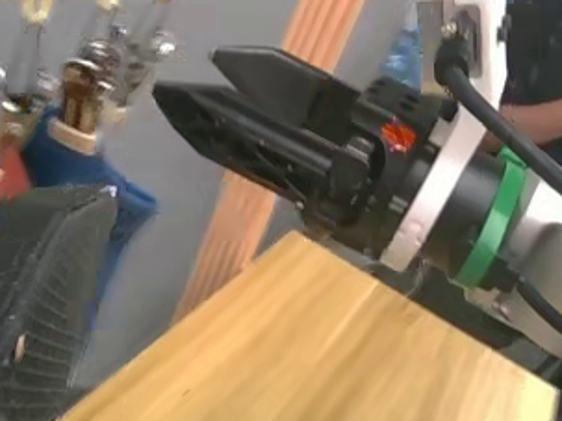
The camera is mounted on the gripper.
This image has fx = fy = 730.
Give me the depth of pixel column 507, row 412. (in mm) Use a full sentence. -> The image puts pixel column 507, row 412 at a depth of 538 mm.
Pixel column 255, row 344 is it farther from camera than pixel column 464, row 242? -> yes
is pixel column 84, row 293 nearer to camera compared to pixel column 473, row 295 -> yes
